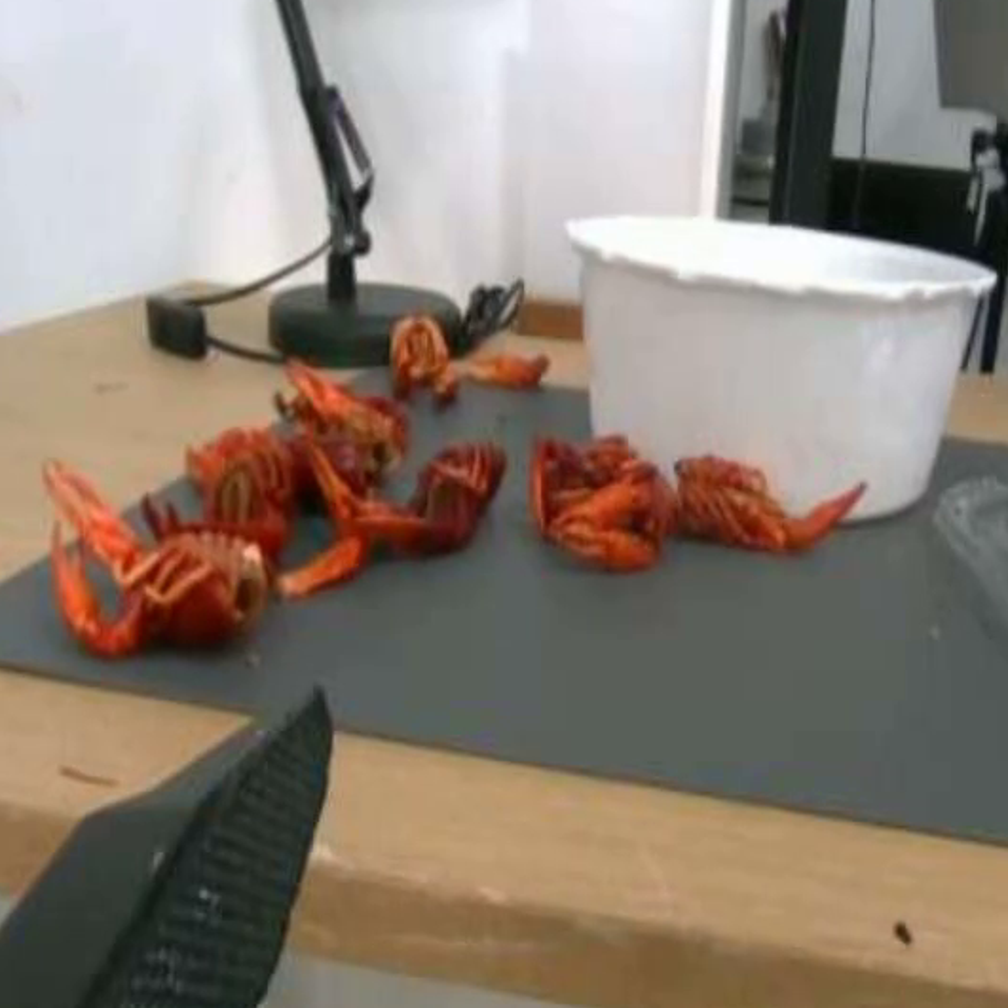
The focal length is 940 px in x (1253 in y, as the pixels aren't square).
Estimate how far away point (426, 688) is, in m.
0.302
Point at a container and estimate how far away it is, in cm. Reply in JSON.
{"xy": [800, 354], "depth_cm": 40.7}
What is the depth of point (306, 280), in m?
0.862
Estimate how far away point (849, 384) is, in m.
0.416
